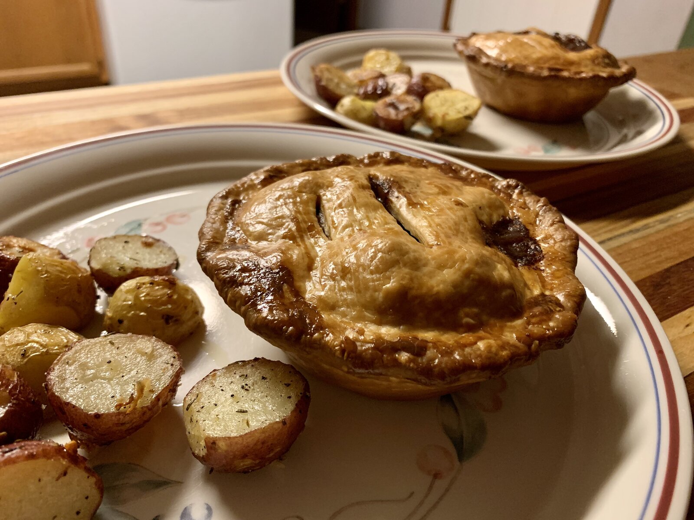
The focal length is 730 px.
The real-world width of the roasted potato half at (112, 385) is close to 4.4 centimetres.
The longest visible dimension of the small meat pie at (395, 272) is 13.4 centimetres.
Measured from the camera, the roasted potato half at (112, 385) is 23.6 centimetres away.
